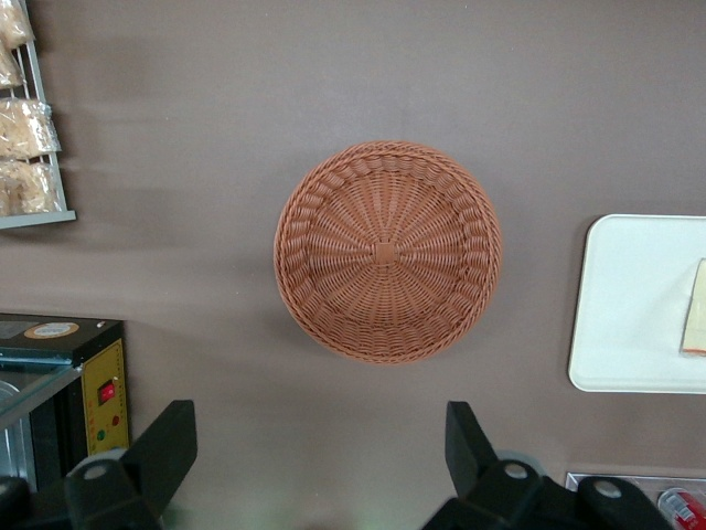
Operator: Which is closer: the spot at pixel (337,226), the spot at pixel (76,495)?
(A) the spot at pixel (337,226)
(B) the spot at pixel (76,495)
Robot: B
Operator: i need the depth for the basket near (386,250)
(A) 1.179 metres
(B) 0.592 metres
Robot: B
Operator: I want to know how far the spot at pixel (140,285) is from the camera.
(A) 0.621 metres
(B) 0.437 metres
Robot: A
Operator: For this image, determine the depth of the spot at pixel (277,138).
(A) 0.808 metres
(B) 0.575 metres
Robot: B
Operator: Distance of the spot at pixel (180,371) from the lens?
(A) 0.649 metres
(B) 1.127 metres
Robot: A
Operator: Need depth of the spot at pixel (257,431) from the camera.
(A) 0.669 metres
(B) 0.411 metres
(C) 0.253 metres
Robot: A
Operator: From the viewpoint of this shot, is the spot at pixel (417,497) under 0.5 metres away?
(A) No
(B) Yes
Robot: A
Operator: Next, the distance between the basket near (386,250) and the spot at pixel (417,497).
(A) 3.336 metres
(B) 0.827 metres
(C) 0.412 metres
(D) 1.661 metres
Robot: C
